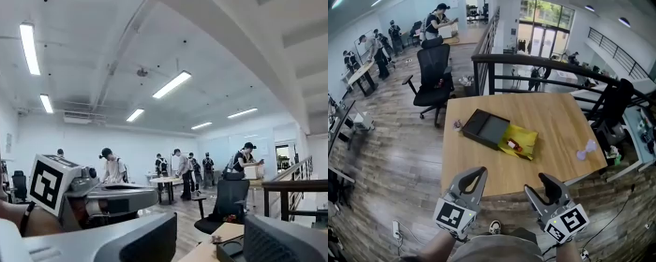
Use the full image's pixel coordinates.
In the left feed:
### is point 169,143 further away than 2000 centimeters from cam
No.

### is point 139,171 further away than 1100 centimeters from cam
No.

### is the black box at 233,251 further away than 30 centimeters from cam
Yes.

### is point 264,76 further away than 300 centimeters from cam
No.

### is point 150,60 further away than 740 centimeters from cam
No.

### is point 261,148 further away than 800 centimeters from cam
No.

